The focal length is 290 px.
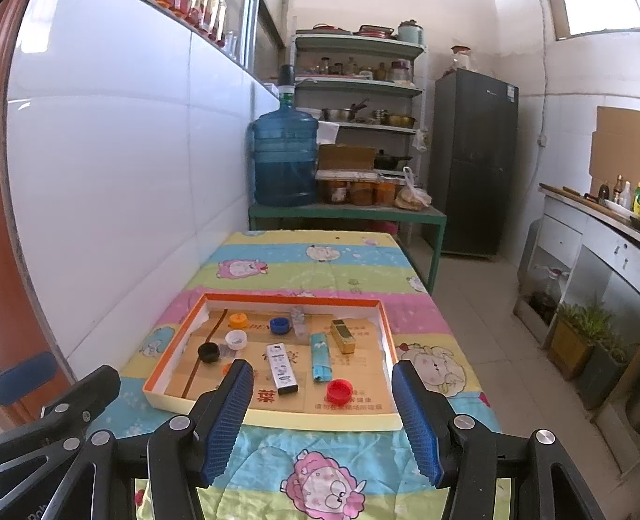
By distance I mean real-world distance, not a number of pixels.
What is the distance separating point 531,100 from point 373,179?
5.823ft

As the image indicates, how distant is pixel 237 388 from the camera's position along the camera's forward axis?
91mm

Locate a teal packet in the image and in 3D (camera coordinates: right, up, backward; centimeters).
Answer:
(319,356), at (-0.1, -12.3, -35.8)

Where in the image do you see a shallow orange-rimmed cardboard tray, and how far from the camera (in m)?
(389, 339), 0.374 m

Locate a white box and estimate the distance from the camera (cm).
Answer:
[282,367], 33.8 cm

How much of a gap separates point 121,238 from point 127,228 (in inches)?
0.85

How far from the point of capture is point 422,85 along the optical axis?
6.197ft

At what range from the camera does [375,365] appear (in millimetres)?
363

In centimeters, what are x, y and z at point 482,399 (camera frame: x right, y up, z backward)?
(21.1, -17.5, -29.7)

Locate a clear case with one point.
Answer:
[298,322]

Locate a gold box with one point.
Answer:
(343, 336)

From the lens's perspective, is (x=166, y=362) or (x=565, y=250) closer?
(x=166, y=362)

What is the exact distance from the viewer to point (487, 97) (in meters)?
1.594

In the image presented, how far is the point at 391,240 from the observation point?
0.844 metres

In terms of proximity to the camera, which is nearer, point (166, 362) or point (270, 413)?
point (270, 413)

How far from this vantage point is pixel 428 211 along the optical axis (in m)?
1.156

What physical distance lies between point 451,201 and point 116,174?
2073 mm

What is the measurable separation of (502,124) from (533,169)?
42.6 cm

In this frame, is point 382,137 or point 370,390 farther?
point 382,137

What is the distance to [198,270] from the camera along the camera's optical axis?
0.647 meters

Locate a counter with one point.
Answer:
(621, 250)

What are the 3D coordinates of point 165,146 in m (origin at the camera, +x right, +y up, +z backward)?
(-0.290, 0.222, -0.463)

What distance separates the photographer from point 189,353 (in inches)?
14.22
